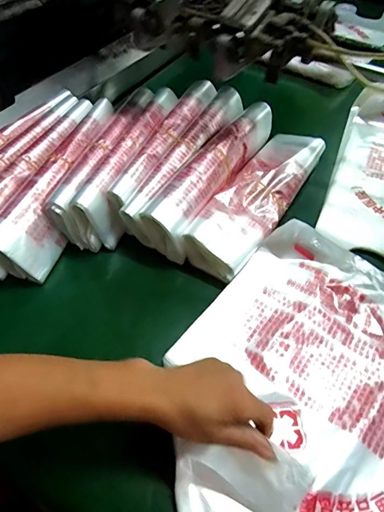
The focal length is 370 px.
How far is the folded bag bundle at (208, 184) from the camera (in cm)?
56.1
